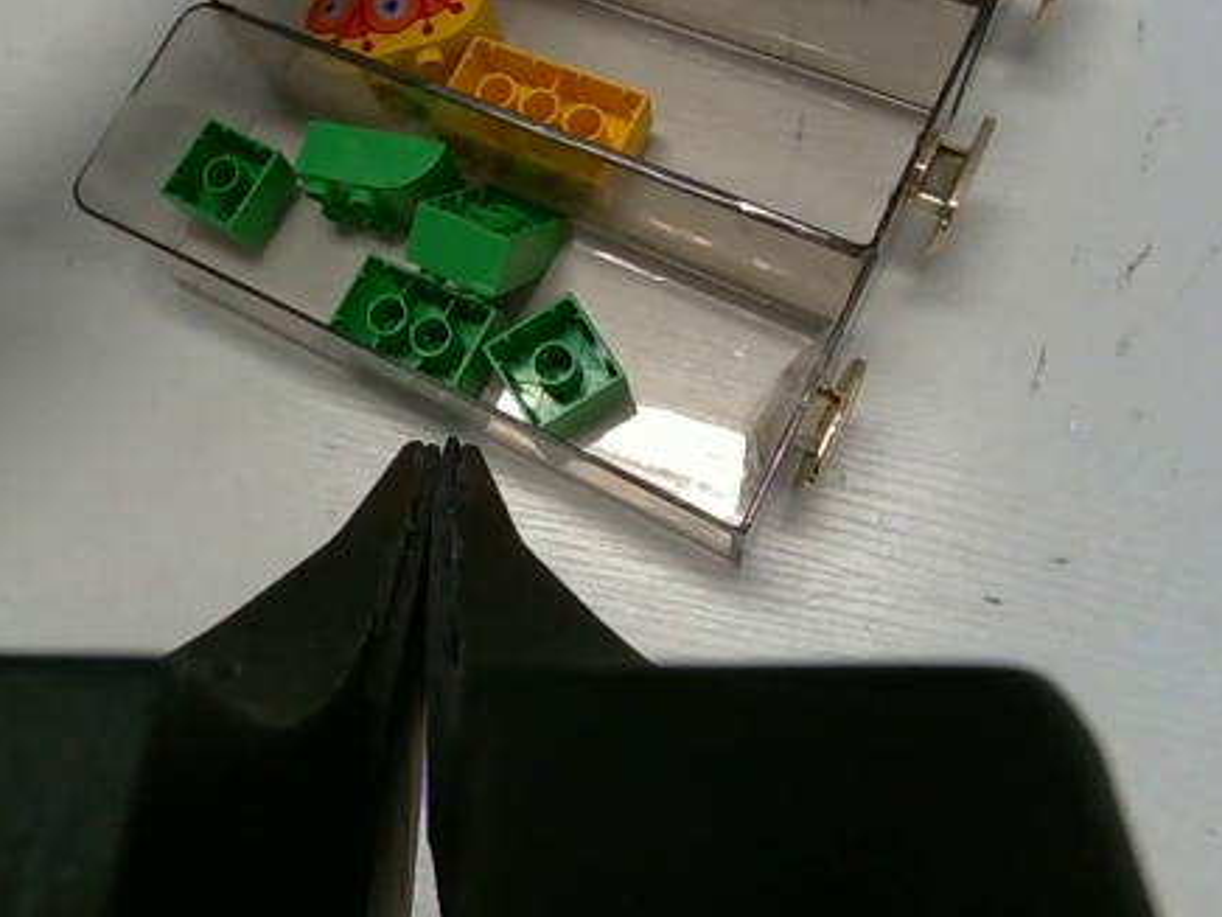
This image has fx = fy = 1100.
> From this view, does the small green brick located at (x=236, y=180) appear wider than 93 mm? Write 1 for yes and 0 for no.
0
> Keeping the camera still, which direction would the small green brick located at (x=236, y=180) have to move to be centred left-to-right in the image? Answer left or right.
right
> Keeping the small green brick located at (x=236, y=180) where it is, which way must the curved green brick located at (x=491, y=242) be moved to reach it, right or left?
left
